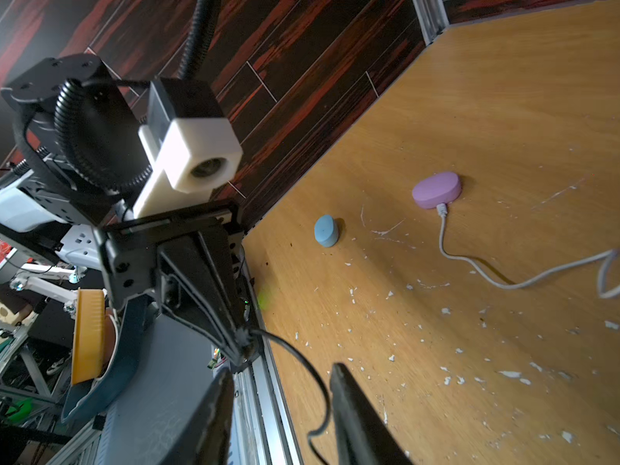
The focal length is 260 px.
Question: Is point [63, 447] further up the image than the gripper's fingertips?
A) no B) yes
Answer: A

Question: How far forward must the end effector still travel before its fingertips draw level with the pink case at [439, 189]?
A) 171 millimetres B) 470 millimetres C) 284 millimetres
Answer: C

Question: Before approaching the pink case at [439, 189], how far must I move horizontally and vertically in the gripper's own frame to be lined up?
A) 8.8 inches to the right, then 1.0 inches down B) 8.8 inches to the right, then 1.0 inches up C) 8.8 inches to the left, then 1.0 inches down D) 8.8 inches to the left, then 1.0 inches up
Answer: A

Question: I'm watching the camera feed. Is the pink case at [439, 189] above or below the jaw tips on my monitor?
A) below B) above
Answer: B

